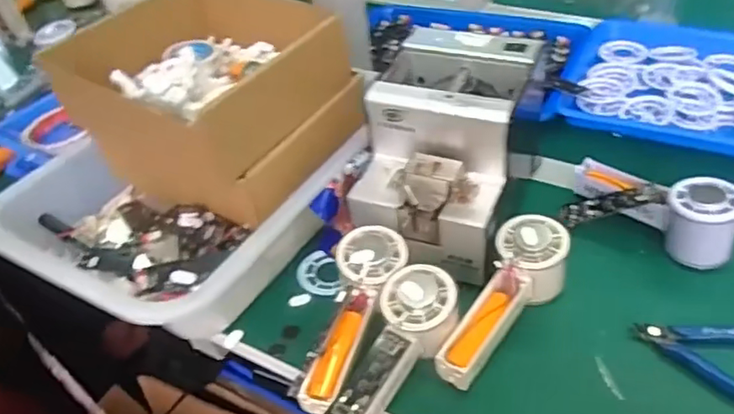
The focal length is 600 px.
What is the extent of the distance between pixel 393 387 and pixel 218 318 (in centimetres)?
17.3

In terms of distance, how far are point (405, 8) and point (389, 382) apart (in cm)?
66.0

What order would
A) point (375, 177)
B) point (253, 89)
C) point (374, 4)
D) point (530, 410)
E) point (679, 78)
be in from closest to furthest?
1. point (530, 410)
2. point (253, 89)
3. point (375, 177)
4. point (679, 78)
5. point (374, 4)

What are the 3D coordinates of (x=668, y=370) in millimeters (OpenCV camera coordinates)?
(229, 124, 436)

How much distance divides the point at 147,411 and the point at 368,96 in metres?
0.836

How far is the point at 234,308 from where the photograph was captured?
1.718ft

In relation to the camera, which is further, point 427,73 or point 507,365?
point 427,73

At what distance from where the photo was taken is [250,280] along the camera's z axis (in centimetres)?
53.9

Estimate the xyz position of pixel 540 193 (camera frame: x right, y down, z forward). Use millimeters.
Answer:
(177, -13, 599)

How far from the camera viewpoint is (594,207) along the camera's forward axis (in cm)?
54.6

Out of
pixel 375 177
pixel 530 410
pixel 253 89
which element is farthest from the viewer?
pixel 375 177

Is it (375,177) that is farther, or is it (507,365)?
(375,177)

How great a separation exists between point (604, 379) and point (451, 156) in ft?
0.696

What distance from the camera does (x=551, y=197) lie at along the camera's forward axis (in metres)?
0.596

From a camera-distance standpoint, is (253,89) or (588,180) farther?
(588,180)

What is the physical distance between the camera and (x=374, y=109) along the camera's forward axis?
0.506 m

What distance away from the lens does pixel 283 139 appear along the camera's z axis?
532mm

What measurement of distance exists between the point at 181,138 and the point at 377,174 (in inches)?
6.55

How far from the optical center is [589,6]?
0.901 metres

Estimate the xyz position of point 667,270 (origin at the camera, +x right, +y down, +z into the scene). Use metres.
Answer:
(0.263, 0.056, 0.506)

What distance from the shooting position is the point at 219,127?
46.4cm

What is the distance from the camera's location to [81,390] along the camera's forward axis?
3.257 feet

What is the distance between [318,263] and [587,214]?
10.04 inches
